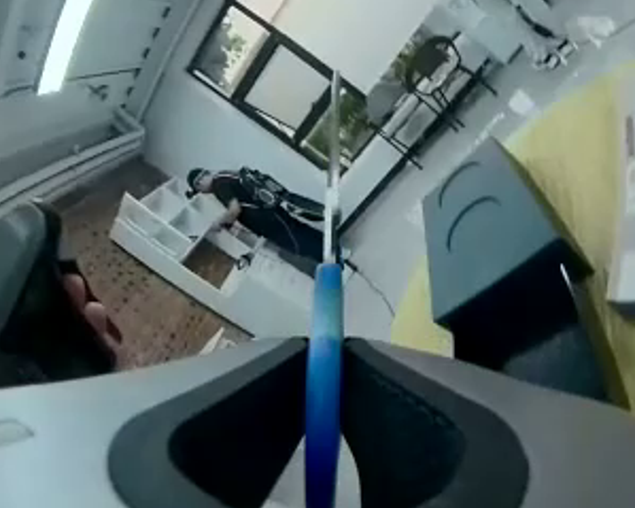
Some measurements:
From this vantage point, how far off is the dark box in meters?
0.28
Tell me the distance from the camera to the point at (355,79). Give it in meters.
2.91
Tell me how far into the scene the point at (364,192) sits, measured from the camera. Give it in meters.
3.23
